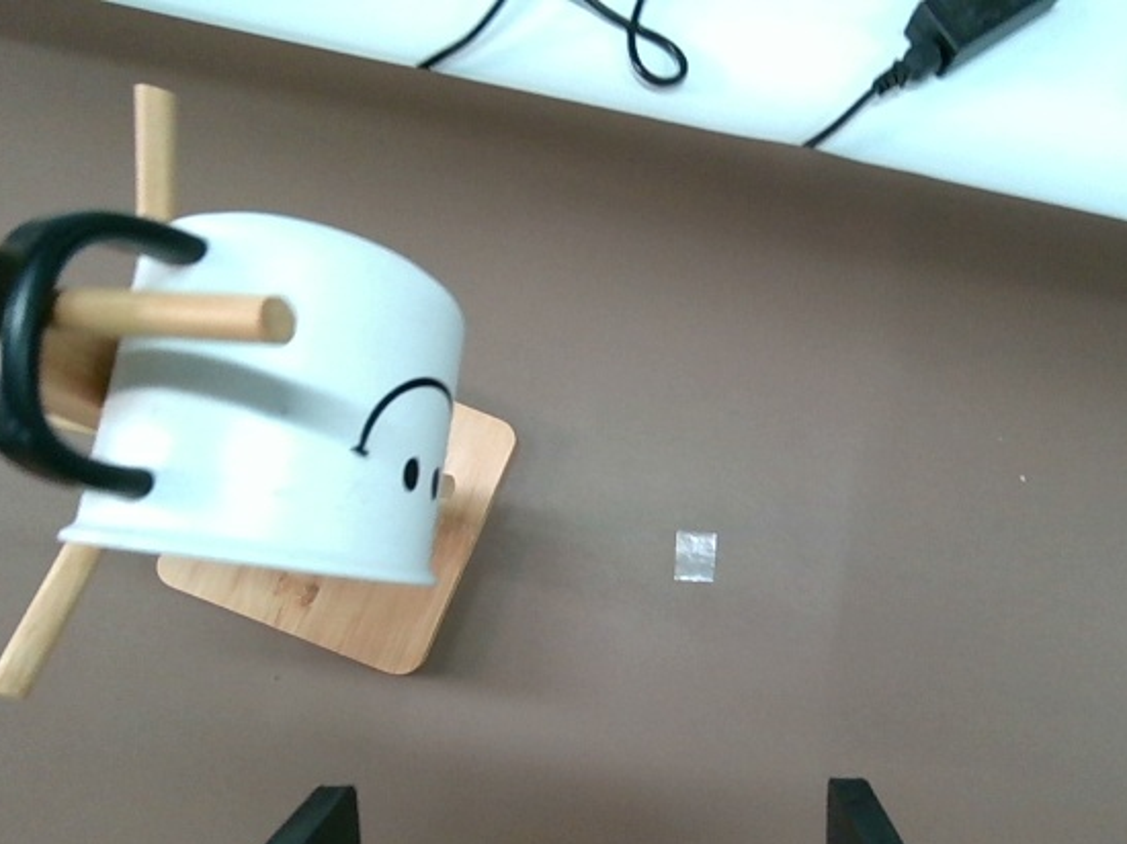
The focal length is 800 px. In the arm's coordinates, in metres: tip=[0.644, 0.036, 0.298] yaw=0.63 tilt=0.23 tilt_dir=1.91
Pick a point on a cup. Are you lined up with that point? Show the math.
Cup: pixel (273, 400)
Where the gripper would land: (599, 675)
Offset right in the picture ≈ -0.077 m
Offset up in the picture ≈ 0.091 m
Picture right, in the arm's axes = (cos(yaw), sin(yaw)) = (cos(0.63), sin(0.63)) = (0.808, 0.589)
Picture up, in the arm's axes = (-sin(yaw), cos(yaw)) = (-0.589, 0.808)
Move = offset right × picture right + offset up × picture up = -0.077 × (0.808, 0.589) + 0.091 × (-0.589, 0.808) = (-0.116, 0.028) m
New position = tip + move = (0.644, 0.036) + (-0.116, 0.028) = (0.528, 0.064) m
Distance to move = √((-0.116)² + 0.028²) = 0.119 m
Lined up (within 0.02 m)? 0.119 ≥ 0.02, so no
